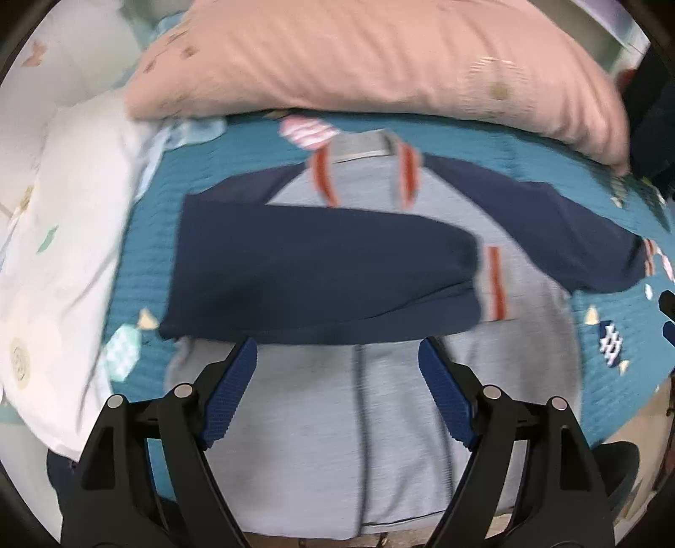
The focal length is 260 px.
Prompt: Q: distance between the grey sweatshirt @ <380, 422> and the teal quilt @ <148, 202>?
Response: 42 cm

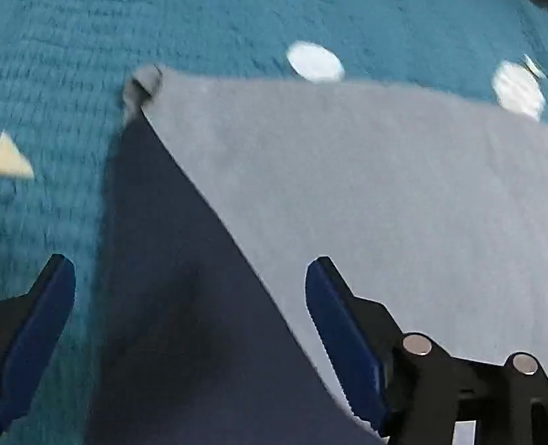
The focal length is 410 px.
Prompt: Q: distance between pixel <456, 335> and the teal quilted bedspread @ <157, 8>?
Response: 30 cm

